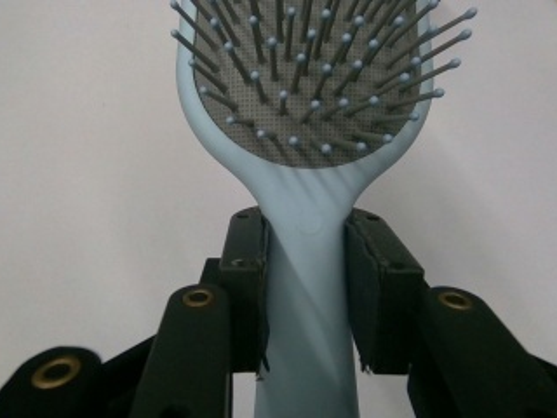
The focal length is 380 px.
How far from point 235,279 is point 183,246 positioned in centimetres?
16.9

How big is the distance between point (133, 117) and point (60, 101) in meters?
0.056

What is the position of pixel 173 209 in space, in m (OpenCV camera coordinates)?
(-0.067, 0.001, 0.240)

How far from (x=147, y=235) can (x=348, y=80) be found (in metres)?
0.180

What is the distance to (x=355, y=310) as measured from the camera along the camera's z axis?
8.3 centimetres

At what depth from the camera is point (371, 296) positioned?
7.4cm

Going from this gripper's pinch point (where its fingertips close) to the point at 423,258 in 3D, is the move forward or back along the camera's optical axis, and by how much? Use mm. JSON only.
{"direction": "forward", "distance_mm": 125}

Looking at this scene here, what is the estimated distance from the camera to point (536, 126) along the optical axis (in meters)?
0.280

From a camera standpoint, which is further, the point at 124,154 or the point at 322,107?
the point at 124,154

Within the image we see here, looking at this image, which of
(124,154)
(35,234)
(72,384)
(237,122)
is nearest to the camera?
(72,384)

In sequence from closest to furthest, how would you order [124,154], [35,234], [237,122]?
[237,122]
[35,234]
[124,154]

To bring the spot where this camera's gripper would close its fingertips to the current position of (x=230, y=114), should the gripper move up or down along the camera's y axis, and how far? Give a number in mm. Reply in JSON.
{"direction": "up", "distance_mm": 28}

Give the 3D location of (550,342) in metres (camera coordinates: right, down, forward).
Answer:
(0.158, 0.078, 0.224)

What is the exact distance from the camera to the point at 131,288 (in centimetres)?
22.0

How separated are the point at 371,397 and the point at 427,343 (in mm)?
167

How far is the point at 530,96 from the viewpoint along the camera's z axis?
290mm

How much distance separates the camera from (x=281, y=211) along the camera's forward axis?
8.8cm

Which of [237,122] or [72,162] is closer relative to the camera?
[237,122]

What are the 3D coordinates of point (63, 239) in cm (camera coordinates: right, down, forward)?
(-13.3, 1.9, 22.8)

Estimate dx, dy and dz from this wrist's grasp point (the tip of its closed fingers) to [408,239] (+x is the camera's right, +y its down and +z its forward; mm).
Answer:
(77, 13, 129)

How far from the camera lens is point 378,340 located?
0.237ft

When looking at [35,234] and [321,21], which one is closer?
[321,21]

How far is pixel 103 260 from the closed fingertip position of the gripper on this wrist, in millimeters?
160

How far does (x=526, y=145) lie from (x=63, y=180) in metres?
0.320

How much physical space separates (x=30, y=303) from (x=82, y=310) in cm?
3.1

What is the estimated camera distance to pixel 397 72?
87 mm

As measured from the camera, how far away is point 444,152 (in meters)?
0.267
